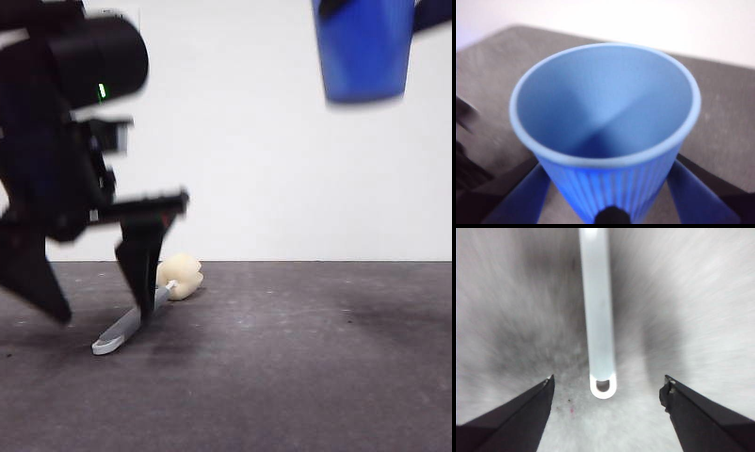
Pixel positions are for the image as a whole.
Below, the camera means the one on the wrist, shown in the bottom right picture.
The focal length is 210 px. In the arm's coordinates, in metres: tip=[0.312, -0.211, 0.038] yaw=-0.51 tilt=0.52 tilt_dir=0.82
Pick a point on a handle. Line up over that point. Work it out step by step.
Handle: at (596, 311)
Going straight down, the gripper lands at: (603, 381)
Offset right in the image ~ -0.006 m
Offset up in the image ~ 0.053 m
Image right, in the arm's axes = (cos(yaw), sin(yaw)) = (cos(-0.51), sin(-0.51)) = (0.873, -0.488)
Image up, in the arm's axes = (-sin(yaw), cos(yaw)) = (0.488, 0.873)
Move = offset right * image right + offset up * image up = -0.006 * (0.873, -0.488) + 0.053 * (0.488, 0.873) = (0.021, 0.049) m
Goal = tip + move = (0.312, -0.211) + (0.021, 0.049) = (0.333, -0.162) m
Length of the move = sqrt(0.021**2 + 0.049**2) = 0.053 m
Lined up already (within 0.02 m)? 0.053 >= 0.02, so no
